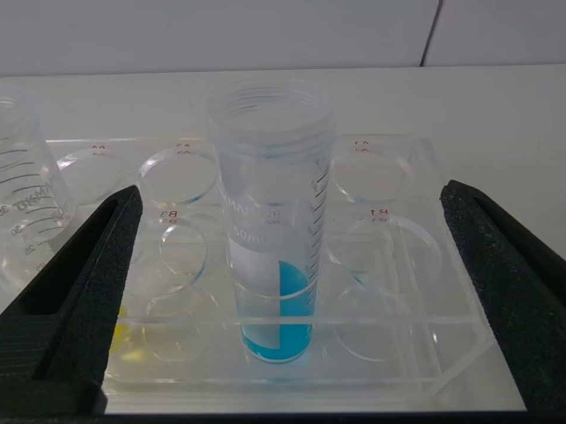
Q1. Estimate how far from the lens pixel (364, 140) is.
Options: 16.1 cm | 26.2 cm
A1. 26.2 cm

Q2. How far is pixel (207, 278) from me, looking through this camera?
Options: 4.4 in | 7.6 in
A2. 7.6 in

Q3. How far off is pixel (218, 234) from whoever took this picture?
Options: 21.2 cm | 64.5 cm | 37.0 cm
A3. 21.2 cm

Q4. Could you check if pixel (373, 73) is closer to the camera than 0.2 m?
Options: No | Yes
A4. No

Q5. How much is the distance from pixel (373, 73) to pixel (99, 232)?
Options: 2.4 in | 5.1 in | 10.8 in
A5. 10.8 in

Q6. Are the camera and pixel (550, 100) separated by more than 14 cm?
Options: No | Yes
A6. Yes

